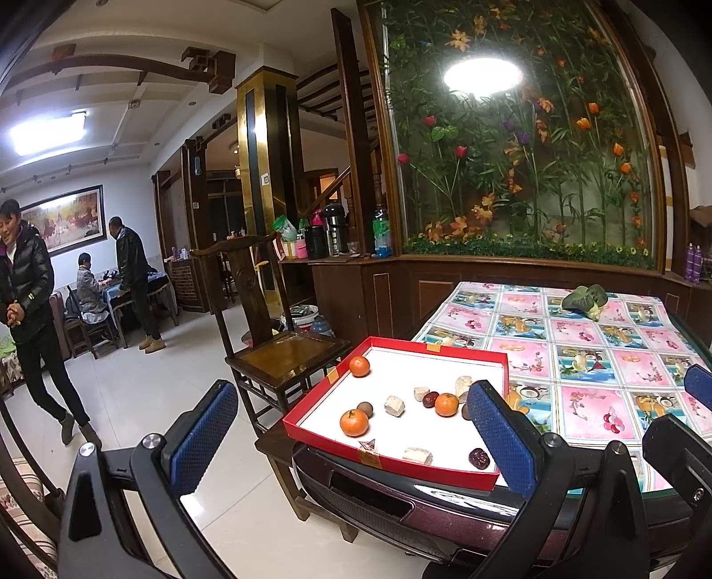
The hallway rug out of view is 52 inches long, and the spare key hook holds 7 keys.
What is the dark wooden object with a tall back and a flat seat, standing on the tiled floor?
It is a wooden chair.
Check which of the spot at pixel (125, 335) and the green leafy vegetable located at (583, 299) is farther from the camera.
spot at pixel (125, 335)
The point located at (277, 462) is how far from the camera? In feet, please. A rough figure will do. Leave out the unit.
2
Say how far the point located at (277, 462) is from the green leafy vegetable located at (583, 299). In feet, please. A rough figure will do. Leave out the unit.
3
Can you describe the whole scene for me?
A gripper with blue pads is in front of a table with a patterned cloth, where a shallow red-edged box with a white inside holds oranges and other small food items. Behind it are a wooden chair and a large framed panel of plants and flowers. On the left, a few people are in a tiled room with a picture on the wall.
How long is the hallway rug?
The hallway rug is 52 inches long.
Camera-to-spot at pixel (241, 460) range? In feet, please. A rough figure will do. Leave out the unit.
4
